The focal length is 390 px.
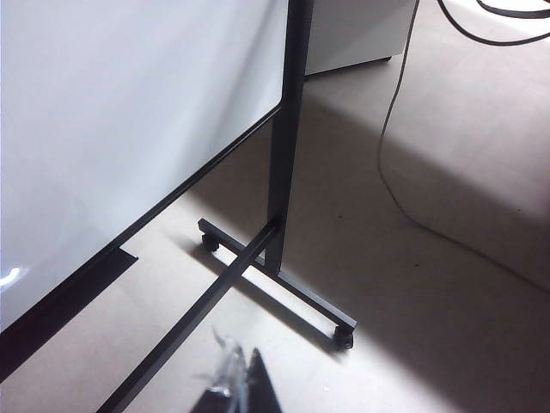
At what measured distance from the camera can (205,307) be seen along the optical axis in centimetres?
75.4

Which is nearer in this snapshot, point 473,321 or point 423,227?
point 473,321

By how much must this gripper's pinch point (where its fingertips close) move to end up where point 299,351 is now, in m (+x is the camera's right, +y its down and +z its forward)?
(0.055, 0.345, 0.945)

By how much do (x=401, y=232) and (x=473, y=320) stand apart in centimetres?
32.9

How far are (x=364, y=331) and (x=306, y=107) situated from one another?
37.86 inches

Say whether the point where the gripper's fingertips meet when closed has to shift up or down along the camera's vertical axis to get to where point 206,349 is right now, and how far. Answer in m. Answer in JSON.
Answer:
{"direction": "down", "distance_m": 0.338}

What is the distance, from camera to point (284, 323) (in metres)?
1.085

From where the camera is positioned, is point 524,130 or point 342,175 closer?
point 342,175

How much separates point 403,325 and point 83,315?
2.903ft

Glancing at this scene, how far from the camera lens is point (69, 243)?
1.205 ft

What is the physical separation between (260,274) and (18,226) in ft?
2.922

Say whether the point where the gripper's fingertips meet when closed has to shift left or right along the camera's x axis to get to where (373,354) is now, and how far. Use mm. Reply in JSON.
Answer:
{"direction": "right", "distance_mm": 251}

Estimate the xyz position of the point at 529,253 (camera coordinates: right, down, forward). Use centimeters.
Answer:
(79.4, 14.7, 125.9)

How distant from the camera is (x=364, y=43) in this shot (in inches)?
67.43

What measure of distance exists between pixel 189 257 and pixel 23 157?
0.938 meters

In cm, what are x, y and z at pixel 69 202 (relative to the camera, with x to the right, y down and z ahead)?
(-18.6, -0.4, 34.3)

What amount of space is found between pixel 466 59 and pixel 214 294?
1.770 metres

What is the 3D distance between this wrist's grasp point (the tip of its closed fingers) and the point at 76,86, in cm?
27.6

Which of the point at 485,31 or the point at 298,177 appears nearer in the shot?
the point at 298,177

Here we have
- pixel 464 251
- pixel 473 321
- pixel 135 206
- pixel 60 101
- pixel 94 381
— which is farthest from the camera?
pixel 464 251

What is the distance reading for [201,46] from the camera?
0.380 metres

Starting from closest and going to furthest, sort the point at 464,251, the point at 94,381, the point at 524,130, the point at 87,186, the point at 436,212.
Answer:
the point at 87,186, the point at 94,381, the point at 464,251, the point at 436,212, the point at 524,130

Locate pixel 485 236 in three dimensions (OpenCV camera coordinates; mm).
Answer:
(668, 94, 1292)

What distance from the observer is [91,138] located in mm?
328

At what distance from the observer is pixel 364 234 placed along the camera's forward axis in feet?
4.190

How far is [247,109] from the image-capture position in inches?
20.23

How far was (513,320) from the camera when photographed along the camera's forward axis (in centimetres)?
112.0
